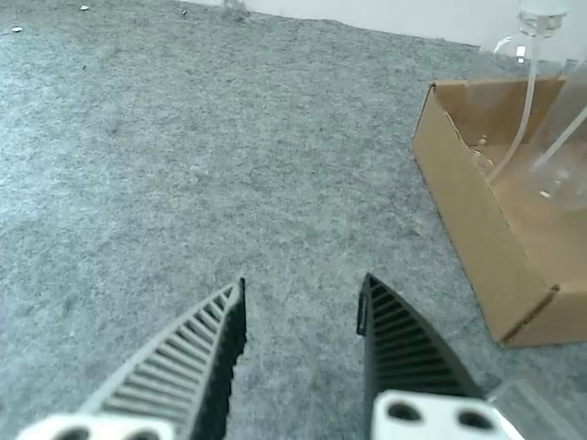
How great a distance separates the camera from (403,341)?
9.5 cm

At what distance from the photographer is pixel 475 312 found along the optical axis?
0.227 m

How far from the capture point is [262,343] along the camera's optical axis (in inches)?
8.24

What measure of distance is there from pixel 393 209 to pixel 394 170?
0.036 metres

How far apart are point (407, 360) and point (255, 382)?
0.414 feet

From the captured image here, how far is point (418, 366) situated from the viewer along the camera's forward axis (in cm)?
8.7

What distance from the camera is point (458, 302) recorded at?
0.229 m

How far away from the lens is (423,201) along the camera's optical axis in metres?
0.274

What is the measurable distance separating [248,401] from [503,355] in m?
0.127

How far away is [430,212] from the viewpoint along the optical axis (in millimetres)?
268

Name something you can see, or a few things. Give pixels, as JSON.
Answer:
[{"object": "grey counter", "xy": [184, 137]}]

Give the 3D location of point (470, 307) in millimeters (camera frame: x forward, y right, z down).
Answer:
(228, 100, 49)

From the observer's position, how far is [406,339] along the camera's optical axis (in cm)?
9.6

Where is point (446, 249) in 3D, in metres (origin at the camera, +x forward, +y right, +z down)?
(0.250, 0.095, 0.019)
